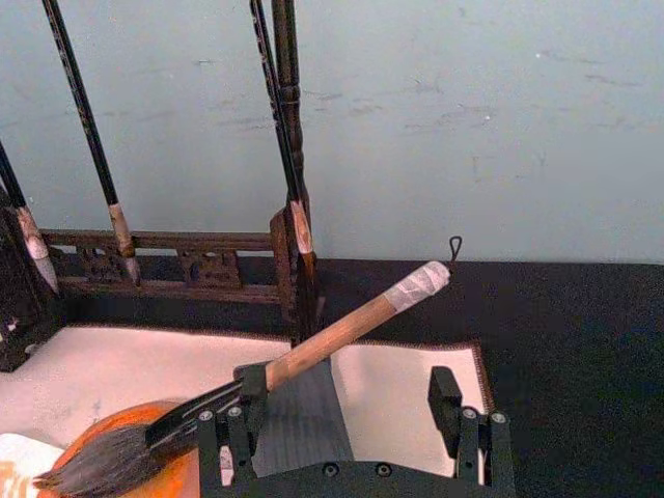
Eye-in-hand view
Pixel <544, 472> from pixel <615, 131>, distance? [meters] about 0.309 m
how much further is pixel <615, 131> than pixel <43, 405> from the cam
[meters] about 0.061 m
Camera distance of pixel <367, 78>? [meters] about 0.387 m
